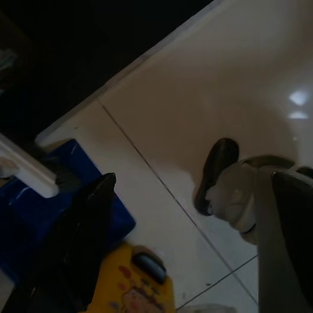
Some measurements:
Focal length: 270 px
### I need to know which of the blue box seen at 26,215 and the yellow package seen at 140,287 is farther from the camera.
I'd go with the blue box.

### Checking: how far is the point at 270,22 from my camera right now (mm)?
617 mm, roughly.

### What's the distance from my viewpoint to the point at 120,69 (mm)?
Maybe 640 mm.

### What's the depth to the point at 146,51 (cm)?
63 cm or so.

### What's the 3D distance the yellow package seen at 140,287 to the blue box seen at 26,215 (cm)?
Best guess: 35 cm.

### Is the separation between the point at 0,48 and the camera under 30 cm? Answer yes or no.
No.

